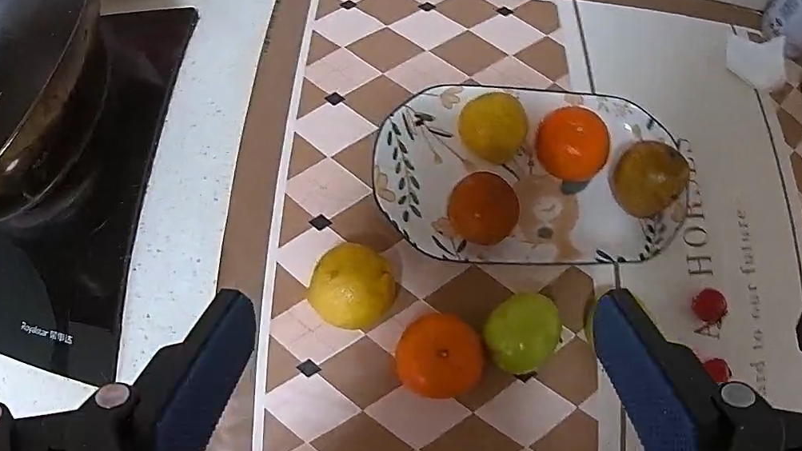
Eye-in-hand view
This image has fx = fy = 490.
> Width of the lemon @ <353, 284> please. I need it in inches. No need to be exact. Number only.
2
> Which is nearer to the camera, would you say: the black wok or the lemon @ <353, 284>?
lemon
